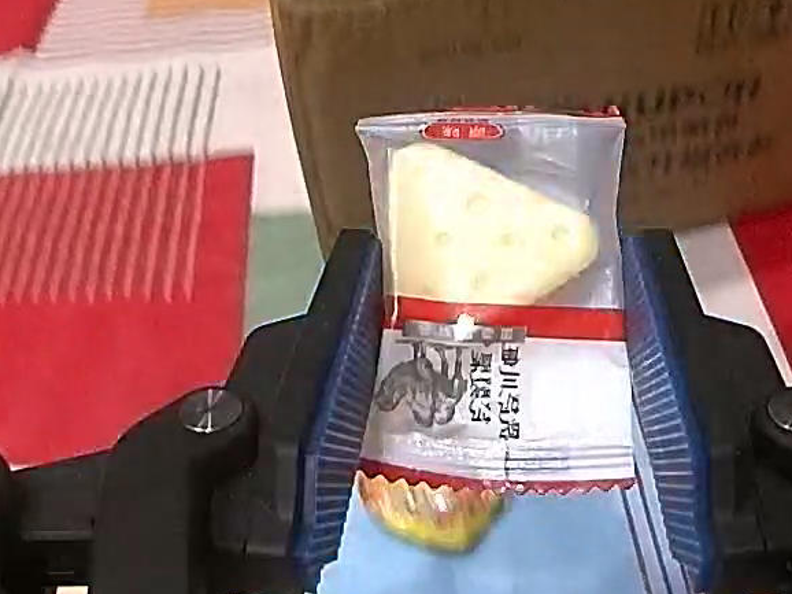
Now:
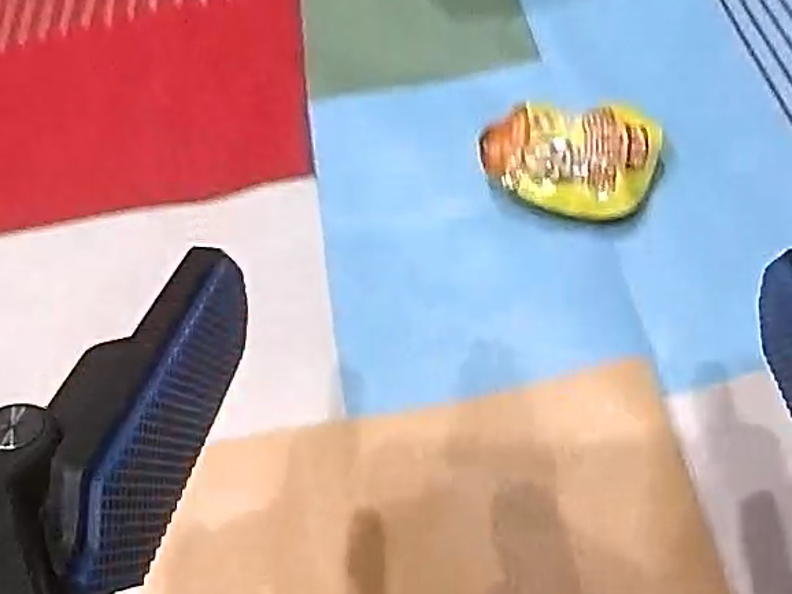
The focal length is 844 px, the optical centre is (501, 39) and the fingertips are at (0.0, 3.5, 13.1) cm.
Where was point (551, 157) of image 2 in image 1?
[411, 501]
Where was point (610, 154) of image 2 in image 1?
[457, 501]
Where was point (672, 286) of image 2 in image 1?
out of view
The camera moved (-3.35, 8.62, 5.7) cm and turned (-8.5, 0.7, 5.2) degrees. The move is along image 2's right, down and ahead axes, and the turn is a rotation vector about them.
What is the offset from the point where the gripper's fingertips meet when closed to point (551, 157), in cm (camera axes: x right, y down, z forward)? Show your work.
In image 1: (411, 501)
Lens distortion: too large to triangulate
Depth by eye ≈ 21.1 cm
Right of the camera = (x − centre x) × depth / focal length = (551 − 501) × 21.1 / 844 = 1.2 cm
Down from the camera = (y − centre y) × depth / focal length = (157 − 39) × 21.1 / 844 = 3.0 cm
Offset = (right, down, depth) − fingertips = (1.2, 3.0, 21.1) − (0.0, 3.5, 13.1) = (1.2, -0.5, 8.0) cm
Between the fingers? no
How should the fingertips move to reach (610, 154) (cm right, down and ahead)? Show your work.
In image 1: (457, 501)
Lens distortion: too large to triangulate
Depth by eye ≈ 21.2 cm
Right of the camera = (x − centre x) × depth / focal length = (610 − 501) × 21.2 / 844 = 2.7 cm
Down from the camera = (y − centre y) × depth / focal length = (154 − 39) × 21.2 / 844 = 2.9 cm
Offset = (right, down, depth) − fingertips = (2.7, 2.9, 21.2) − (0.0, 3.5, 13.1) = (2.7, -0.6, 8.1) cm
Between the fingers? no
